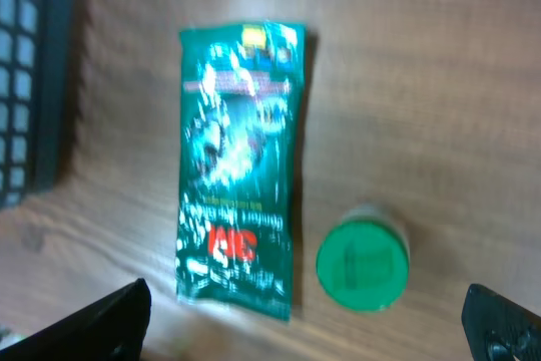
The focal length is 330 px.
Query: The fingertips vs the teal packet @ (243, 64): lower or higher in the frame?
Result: The fingertips are lower in the frame.
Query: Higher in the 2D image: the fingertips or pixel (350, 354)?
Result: In the 2D image, the fingertips appear higher than pixel (350, 354).
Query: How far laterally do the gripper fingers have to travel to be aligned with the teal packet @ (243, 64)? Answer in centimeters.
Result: 6.1cm left, approximately.
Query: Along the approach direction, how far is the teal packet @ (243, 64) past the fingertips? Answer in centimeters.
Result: Roughly 25.1cm ahead of the tips.
